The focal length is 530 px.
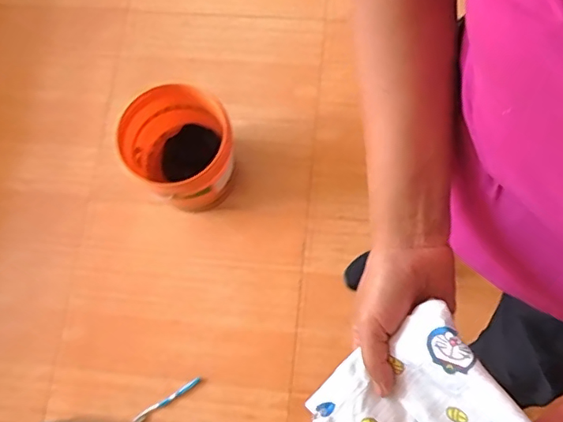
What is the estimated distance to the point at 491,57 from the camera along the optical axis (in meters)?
0.283

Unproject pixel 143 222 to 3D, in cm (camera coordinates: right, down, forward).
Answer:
(-37.4, 3.0, 142.7)

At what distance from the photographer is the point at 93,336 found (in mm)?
1313

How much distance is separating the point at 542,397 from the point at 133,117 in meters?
0.985

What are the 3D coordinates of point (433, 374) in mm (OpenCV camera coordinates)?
(111, 119, 381)

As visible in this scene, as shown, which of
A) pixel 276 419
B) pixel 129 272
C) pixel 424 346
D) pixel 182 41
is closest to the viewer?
pixel 424 346

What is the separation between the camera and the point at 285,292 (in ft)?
4.350

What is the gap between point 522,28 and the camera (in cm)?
24.1

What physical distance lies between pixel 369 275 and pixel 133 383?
1022 millimetres

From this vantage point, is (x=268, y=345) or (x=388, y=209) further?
(x=268, y=345)

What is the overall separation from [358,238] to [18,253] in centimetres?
88.7

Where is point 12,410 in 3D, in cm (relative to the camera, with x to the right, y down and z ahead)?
(-65.2, 48.4, 126.3)

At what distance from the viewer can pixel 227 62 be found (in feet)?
4.980

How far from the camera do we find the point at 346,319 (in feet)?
4.284

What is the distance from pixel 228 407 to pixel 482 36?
3.702ft

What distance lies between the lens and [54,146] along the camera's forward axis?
1.443m

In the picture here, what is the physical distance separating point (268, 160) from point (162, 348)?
22.01 inches

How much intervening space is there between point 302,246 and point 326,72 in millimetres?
505

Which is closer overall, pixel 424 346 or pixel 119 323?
pixel 424 346

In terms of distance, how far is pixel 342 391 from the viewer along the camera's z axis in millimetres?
422

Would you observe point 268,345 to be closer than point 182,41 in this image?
Yes

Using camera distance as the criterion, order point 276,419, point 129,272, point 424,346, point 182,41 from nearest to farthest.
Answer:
1. point 424,346
2. point 276,419
3. point 129,272
4. point 182,41

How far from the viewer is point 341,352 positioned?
4.189 ft
